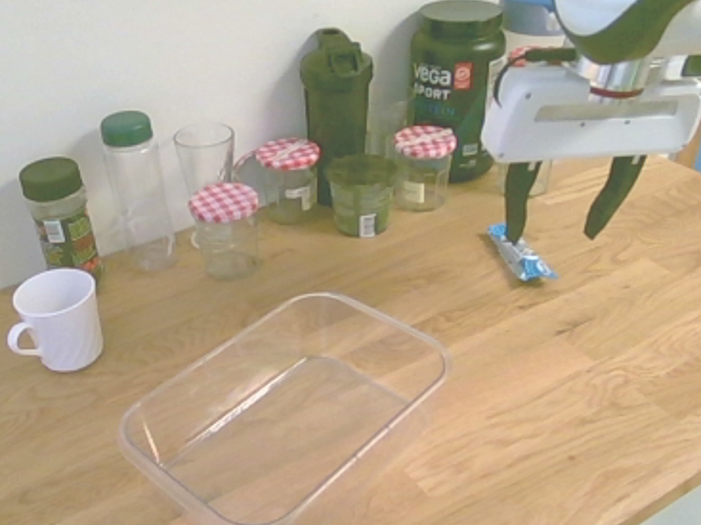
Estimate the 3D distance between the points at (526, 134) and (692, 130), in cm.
16.3
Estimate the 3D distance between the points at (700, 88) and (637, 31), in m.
0.22
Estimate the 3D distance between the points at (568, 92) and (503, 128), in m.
0.06
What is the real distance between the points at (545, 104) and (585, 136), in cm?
5.6
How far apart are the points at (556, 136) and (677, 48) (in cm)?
16.0
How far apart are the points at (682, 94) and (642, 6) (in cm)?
23.6
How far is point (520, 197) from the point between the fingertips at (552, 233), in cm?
7.6
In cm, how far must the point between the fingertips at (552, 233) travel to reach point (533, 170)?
9.4
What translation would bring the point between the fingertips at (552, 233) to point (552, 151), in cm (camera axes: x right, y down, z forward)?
-3.1, -6.4, -8.5
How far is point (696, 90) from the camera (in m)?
0.64
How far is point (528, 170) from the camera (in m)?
0.68
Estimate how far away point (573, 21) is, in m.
0.49
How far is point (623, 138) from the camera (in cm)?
66.9
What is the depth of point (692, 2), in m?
0.45
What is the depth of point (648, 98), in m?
0.65
